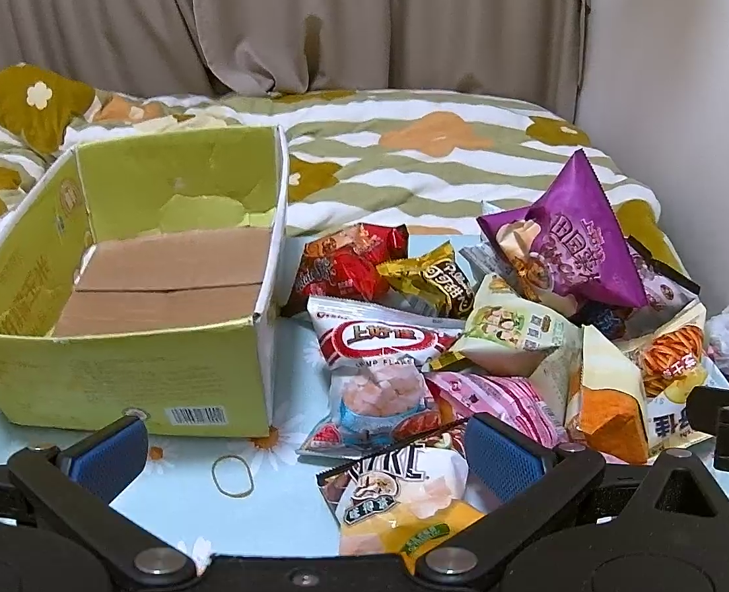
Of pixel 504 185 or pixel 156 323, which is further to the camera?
pixel 504 185

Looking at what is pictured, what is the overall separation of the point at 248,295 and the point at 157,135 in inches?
8.38

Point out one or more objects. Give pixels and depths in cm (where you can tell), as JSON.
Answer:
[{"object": "rubber band", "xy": [233, 474]}, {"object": "flowered striped cover", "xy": [415, 146], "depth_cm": 112.1}, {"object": "empty yellow-green cardboard box", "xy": [131, 377], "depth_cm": 29.4}, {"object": "light blue flowered table", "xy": [183, 502], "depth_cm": 32.0}, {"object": "red bag", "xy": [348, 264], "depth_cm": 41.0}]

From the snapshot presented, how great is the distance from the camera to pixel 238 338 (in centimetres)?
28.7

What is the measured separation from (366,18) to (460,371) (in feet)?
4.44

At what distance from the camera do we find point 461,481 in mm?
260

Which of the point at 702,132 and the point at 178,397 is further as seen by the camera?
the point at 702,132

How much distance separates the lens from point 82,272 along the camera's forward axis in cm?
48.2

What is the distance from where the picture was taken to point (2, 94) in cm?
101.4

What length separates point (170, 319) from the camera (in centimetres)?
44.1

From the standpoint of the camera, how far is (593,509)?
88 mm

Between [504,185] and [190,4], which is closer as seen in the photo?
[504,185]

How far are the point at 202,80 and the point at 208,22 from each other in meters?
0.26

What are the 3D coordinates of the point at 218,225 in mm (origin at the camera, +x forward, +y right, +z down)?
(549, -168, -83)

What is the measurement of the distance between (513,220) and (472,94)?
1304 mm

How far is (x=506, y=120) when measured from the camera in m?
1.23

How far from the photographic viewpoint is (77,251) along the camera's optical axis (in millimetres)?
477

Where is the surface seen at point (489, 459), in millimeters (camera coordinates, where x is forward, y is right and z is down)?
(124, 34, 43)
